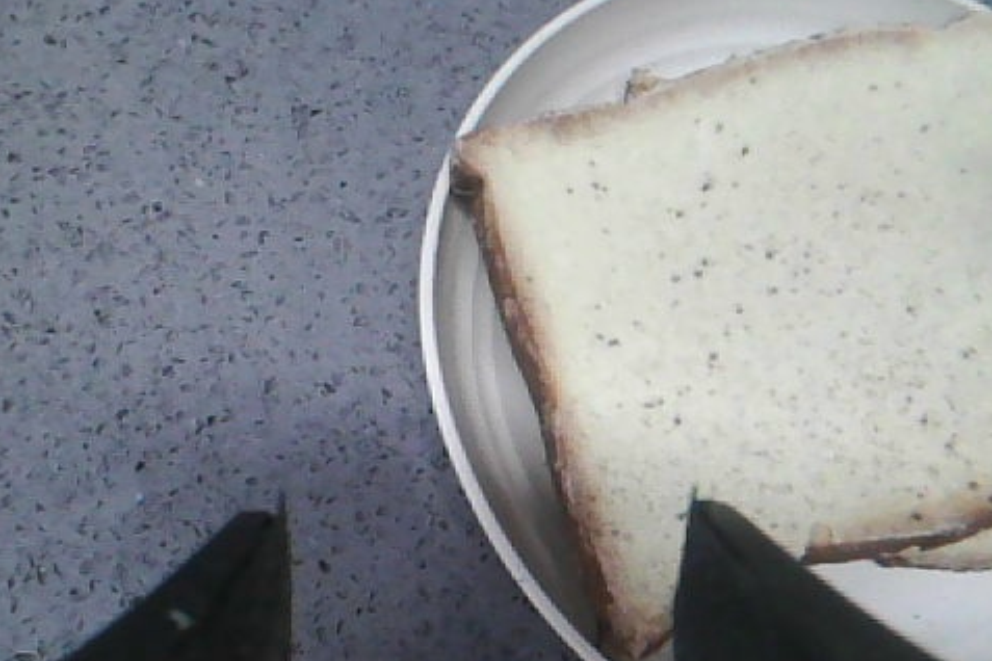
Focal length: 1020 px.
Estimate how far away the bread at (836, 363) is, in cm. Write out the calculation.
Physical span ≈ 10.7 cm
Endpoints: (774, 51), (876, 558)
Span in pixels = √((876 - 774)² + (558 - 51)²) = 517 px
Depth = focal length × physical span / span in pixels = 1020 × 10.7 / 517 = 21.1 cm
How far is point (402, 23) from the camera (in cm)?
27.2
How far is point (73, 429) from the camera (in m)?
0.222
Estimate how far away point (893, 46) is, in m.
0.220
